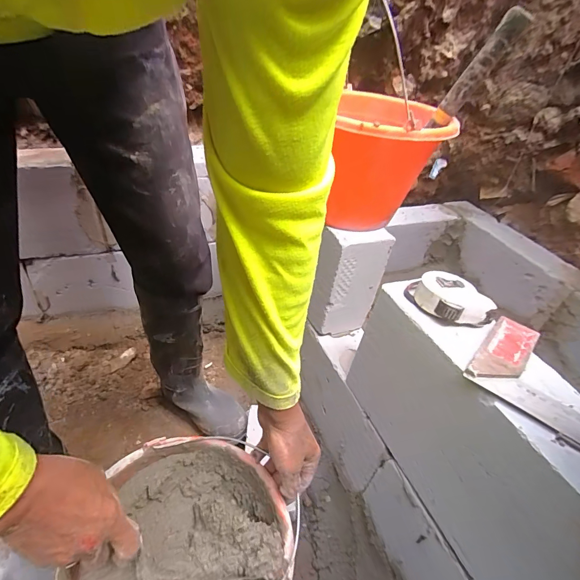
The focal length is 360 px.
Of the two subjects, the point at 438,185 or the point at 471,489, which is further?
the point at 438,185

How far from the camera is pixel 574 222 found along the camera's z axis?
1032 mm

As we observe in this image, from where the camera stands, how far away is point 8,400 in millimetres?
416

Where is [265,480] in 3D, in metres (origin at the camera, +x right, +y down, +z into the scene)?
(-0.034, 0.246, 0.435)

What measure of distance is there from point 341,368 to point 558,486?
34.6 centimetres

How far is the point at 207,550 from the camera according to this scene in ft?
1.218

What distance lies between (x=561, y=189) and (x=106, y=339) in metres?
1.287

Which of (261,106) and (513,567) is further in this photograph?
(513,567)

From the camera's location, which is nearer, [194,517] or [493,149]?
[194,517]

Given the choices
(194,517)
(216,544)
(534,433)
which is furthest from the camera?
(194,517)

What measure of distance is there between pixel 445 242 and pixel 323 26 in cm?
111.1

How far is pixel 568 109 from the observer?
38.71 inches

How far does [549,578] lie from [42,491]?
0.443 meters

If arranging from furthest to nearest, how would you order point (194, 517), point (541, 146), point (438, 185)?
point (438, 185), point (541, 146), point (194, 517)

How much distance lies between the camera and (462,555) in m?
0.397

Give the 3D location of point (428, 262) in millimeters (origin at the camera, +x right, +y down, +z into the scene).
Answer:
(452, -82, 1241)

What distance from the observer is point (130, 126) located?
409 millimetres

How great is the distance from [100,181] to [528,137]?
111.2cm

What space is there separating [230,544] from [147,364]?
0.596 metres

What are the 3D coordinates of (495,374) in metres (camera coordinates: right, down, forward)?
(0.193, 0.083, 0.351)

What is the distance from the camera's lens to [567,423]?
328mm

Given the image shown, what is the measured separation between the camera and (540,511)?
1.027ft

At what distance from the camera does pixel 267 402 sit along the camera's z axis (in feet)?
1.217
